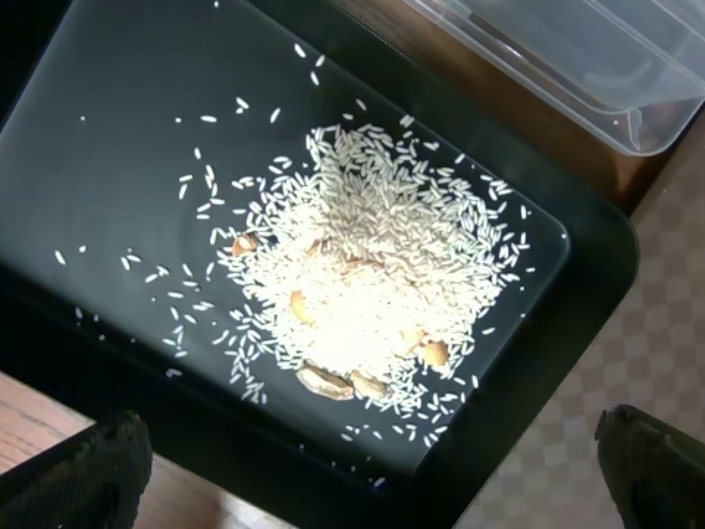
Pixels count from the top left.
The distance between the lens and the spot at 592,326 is twenty centimetres.
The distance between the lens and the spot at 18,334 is twenty-one centimetres.
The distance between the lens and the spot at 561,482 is twenty-five centimetres.
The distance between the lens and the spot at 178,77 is twenty-one centimetres.
